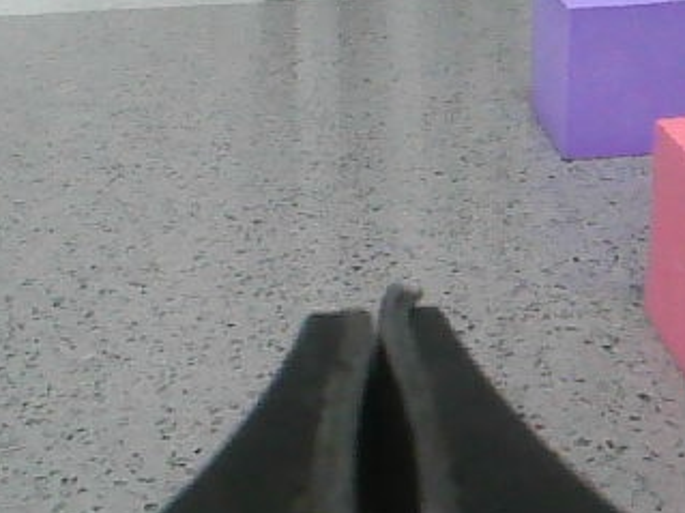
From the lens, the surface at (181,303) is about 31.7 cm away.
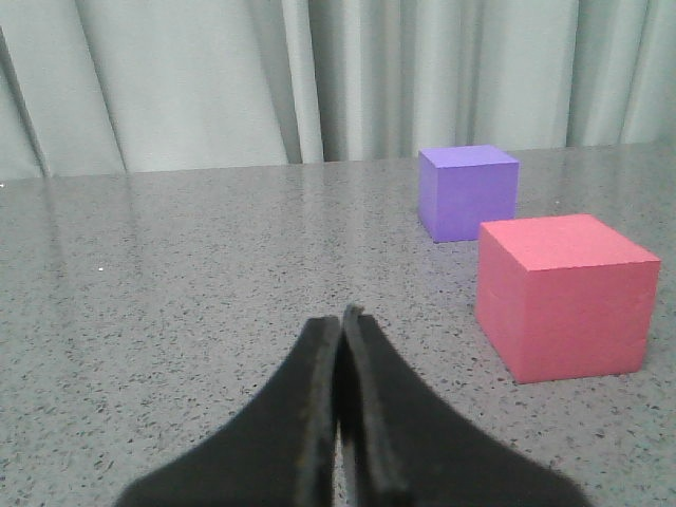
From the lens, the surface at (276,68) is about 62.6 cm away.
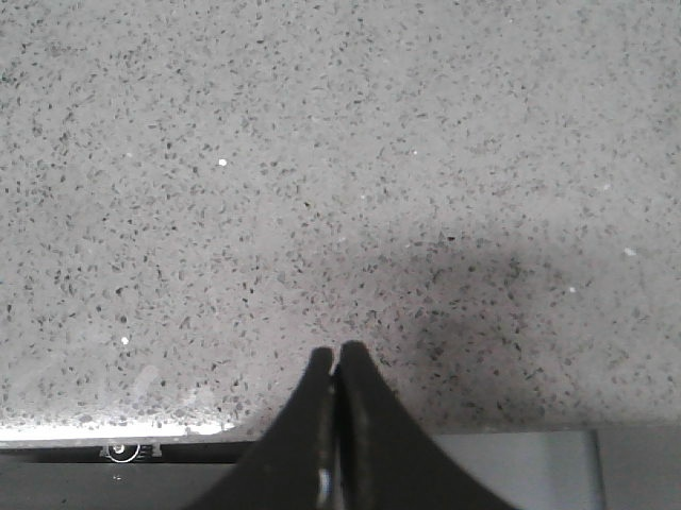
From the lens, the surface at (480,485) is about 6.4 cm away.
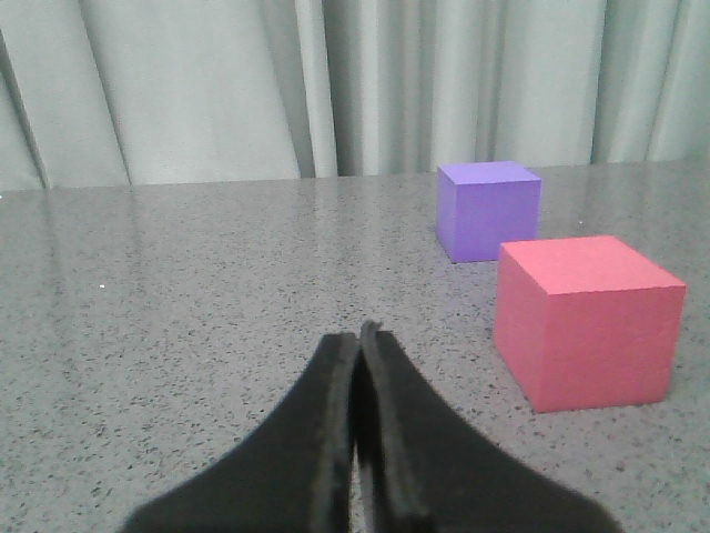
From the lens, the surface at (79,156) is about 61.7 cm away.
